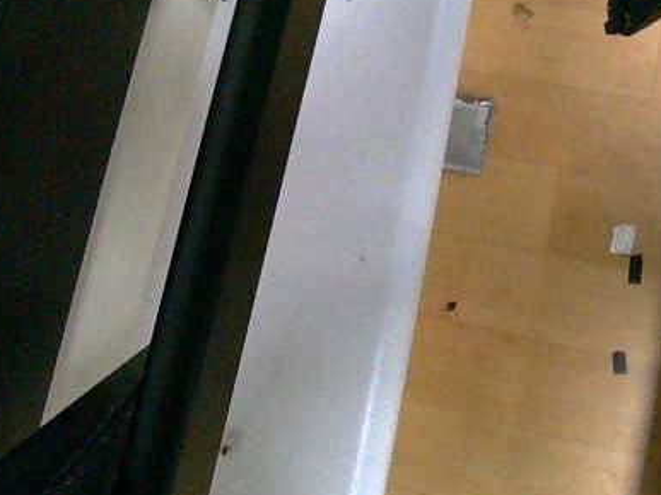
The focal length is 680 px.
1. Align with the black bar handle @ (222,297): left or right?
left
